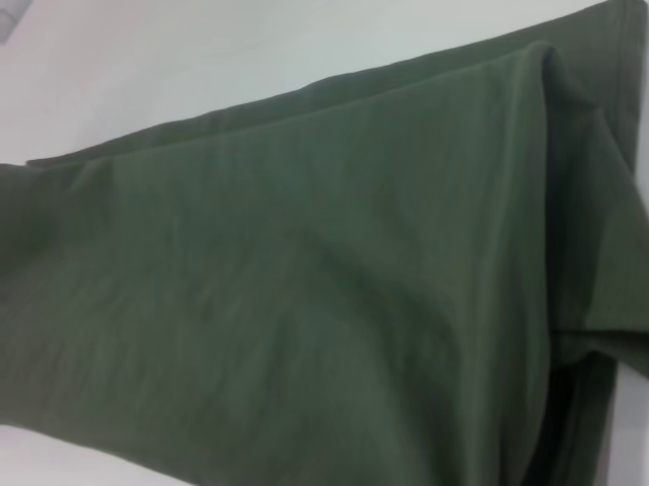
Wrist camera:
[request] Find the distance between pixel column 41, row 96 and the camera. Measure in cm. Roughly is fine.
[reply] It's 68cm away.
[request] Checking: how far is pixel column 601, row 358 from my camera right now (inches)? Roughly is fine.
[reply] Depth: 8in.
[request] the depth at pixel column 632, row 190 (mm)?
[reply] About 234mm from the camera.
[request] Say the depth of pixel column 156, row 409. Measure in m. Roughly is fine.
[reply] 0.32m from the camera.
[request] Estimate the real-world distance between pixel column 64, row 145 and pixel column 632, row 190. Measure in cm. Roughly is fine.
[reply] Around 50cm.
